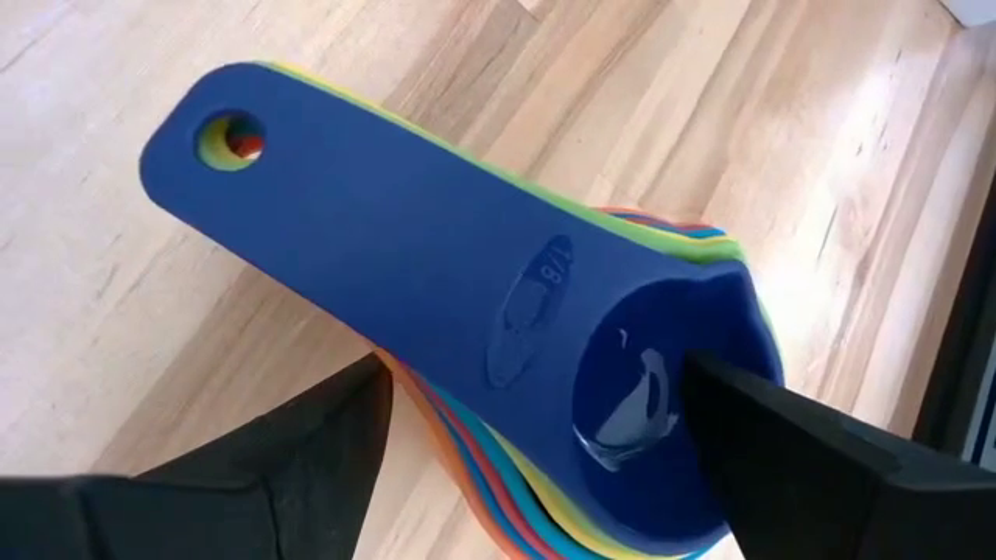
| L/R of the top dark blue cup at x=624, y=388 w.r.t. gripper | right |
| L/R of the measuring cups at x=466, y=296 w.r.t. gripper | left |
